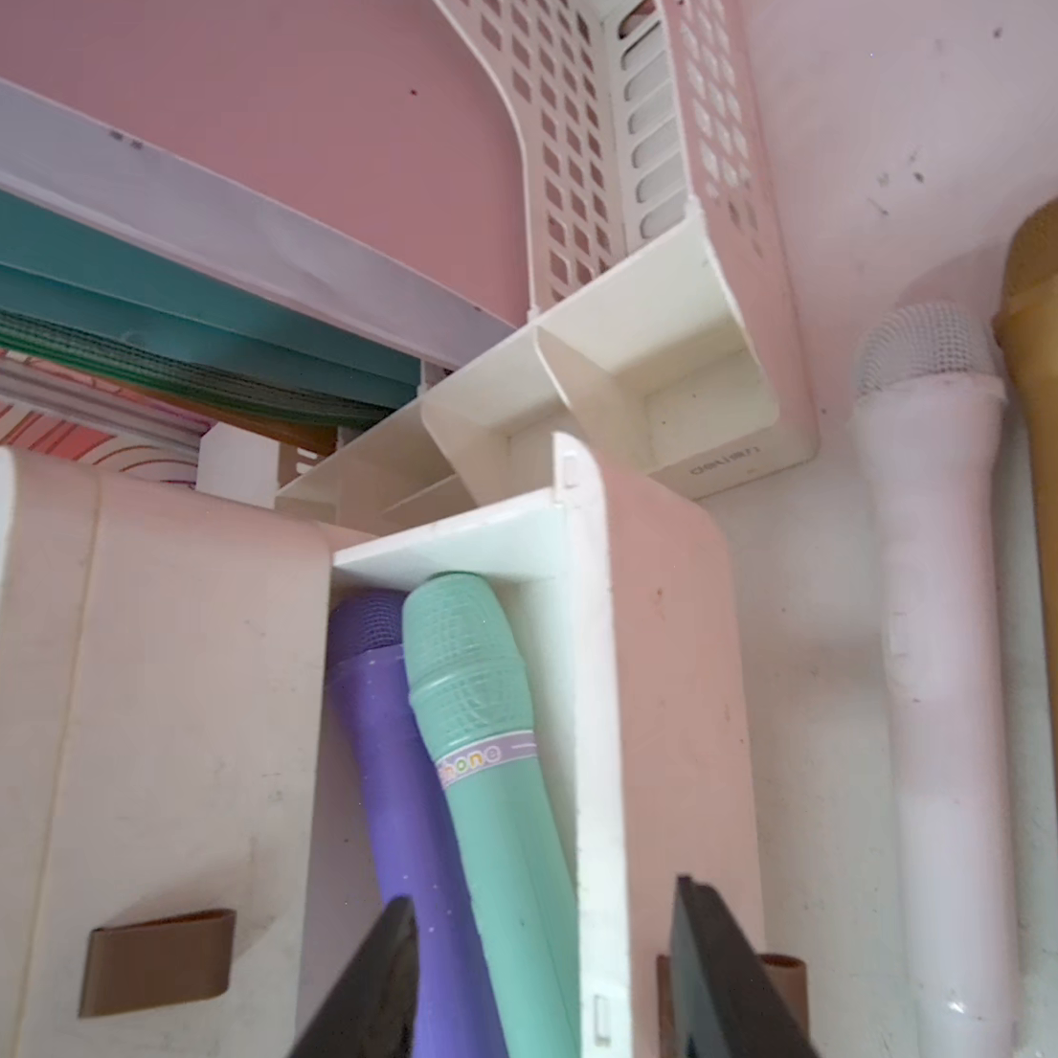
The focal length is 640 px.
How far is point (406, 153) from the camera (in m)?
0.276
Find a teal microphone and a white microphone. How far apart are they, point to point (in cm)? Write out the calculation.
Teal microphone: at (468, 681), depth: about 23.1 cm
White microphone: at (928, 378), depth: about 21.6 cm
Offset in the image plane: about 18.4 cm
Depth offset = 23.1 - 21.6 = 1.5 cm
Straight-line distance = sqrt(offset in the image plane^2 + depth offset^2) = sqrt(18.4^2 + 1.5^2) = 18.5 cm
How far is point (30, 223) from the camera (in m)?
0.259
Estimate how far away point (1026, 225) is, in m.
0.207
